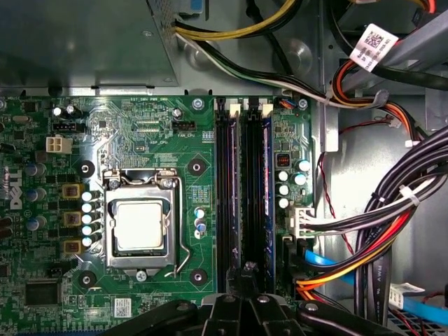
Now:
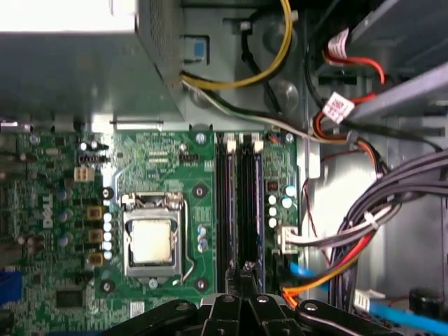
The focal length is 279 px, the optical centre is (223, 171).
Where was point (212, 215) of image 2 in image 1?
[211, 195]
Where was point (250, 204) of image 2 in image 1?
[257, 181]
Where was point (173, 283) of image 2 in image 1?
[166, 275]
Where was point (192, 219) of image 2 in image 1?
[188, 200]
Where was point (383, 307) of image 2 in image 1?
[417, 304]
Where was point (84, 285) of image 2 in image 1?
[59, 277]
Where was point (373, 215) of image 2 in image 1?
[411, 189]
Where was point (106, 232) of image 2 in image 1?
[85, 214]
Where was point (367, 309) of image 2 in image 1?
[400, 306]
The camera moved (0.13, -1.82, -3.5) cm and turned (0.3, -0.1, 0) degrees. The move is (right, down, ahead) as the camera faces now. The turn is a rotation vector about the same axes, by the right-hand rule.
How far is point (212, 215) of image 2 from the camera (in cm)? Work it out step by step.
Same point in image 1: (211, 195)
Lens distortion: small
Without the rotation = (211, 195) rotated by (-0.3, 0.1, 0) degrees = (211, 196)
Parallax in y = 196 − 215 = -19 px
Pixels from centre = 196 − 171 = 25 px
Depth = (focal length × move down − pixels from centre × move ahead) ÷ parallax = (279 × (-1.82) − 25 × (-3.5)) ÷ (-19) = (-507.78 − (-87.5)) ÷ (-19) = -420.28 ÷ (-19) = 22.1 cm
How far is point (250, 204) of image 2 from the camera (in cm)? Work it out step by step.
Same point in image 1: (257, 181)
Lens distortion: small
Without the rotation = (257, 181) rotated by (-0.3, 0.1, 0) degrees = (258, 182)
Parallax in y = 182 − 204 = -22 px
Pixels from centre = 182 − 171 = 11 px
Depth = (focal length × move down − pixels from centre × move ahead) ÷ parallax = (279 × (-1.82) − 11 × (-3.5)) ÷ (-22) = (-507.78 − (-38.5)) ÷ (-22) = -469.28 ÷ (-22) = 21.3 cm
